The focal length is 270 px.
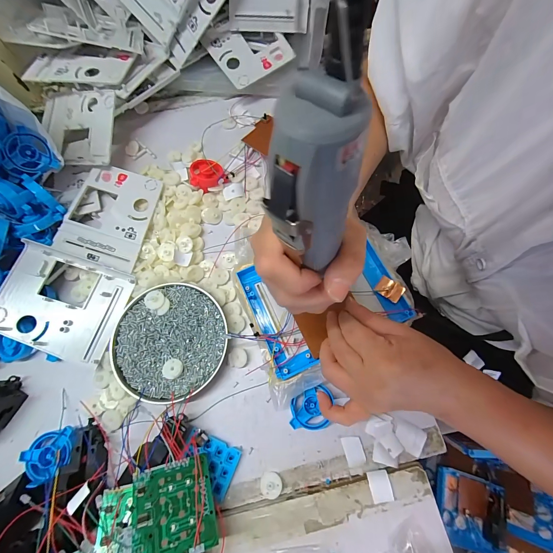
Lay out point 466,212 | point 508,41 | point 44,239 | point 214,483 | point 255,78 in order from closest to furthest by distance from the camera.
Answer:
point 508,41, point 466,212, point 214,483, point 44,239, point 255,78

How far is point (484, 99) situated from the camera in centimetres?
22.3

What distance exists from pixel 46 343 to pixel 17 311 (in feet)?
0.176

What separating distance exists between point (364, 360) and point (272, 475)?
176 mm

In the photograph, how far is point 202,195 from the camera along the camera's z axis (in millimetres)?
400

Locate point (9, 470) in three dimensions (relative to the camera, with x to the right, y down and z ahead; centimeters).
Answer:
(-29.6, 21.4, 30.1)

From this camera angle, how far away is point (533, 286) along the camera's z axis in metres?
0.223

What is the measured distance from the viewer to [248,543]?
0.269m

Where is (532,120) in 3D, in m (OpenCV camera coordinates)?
(0.184, -0.112, 0.195)

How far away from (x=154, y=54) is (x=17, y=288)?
1.346 feet

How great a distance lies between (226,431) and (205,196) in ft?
1.020

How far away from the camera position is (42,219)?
0.356 m

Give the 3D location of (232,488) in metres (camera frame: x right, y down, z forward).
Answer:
(-0.047, 0.227, 0.292)

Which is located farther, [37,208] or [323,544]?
[37,208]

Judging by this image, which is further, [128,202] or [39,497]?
[128,202]

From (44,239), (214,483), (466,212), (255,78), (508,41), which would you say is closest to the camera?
(508,41)

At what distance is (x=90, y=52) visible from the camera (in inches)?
17.22

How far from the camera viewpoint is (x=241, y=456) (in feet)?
0.986

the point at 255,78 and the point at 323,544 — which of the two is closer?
the point at 323,544

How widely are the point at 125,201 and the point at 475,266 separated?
1.428ft

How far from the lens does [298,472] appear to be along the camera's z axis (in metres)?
0.296

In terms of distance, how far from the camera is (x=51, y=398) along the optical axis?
33.0 cm

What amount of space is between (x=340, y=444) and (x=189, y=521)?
16.4 cm
